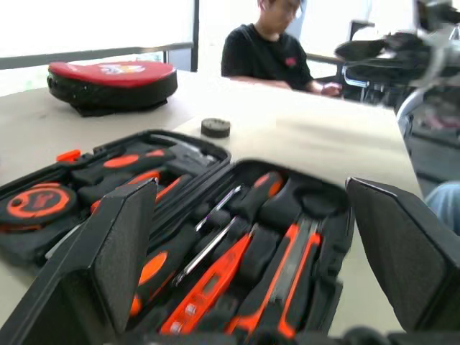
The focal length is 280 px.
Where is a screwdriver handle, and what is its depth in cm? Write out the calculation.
Position in the image: (269, 185)
Endpoints: (251, 187), (266, 201)
Size in pixels = √((266 - 251)² + (201 - 187)²) = 21 px
Physical size ≈ 2.1 cm
Depth = focal length × physical size / size in pixels = 280 × 2.1 / 21 = 28.0 cm
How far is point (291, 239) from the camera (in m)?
0.238
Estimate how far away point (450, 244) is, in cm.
6.1
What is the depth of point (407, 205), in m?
0.073
